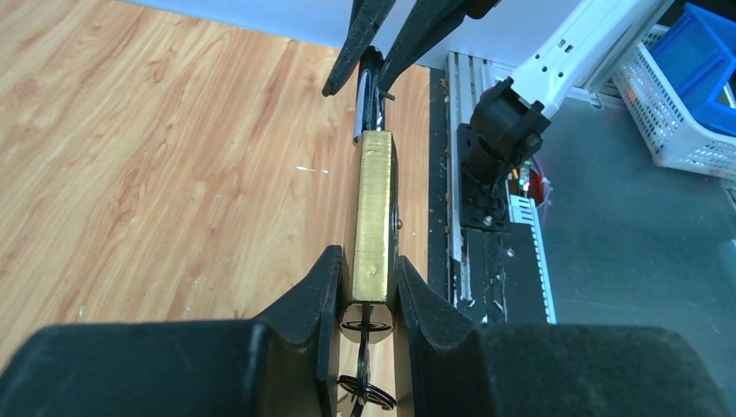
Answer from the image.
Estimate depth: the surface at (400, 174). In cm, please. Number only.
54.0

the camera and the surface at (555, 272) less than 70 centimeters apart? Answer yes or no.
Yes.

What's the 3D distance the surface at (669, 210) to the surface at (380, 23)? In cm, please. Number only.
67.2

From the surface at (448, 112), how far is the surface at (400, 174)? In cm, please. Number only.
18.0

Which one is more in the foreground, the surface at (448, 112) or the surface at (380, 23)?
surface at (380, 23)

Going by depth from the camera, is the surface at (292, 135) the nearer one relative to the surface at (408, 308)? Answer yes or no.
No.

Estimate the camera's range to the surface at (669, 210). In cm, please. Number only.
59.9

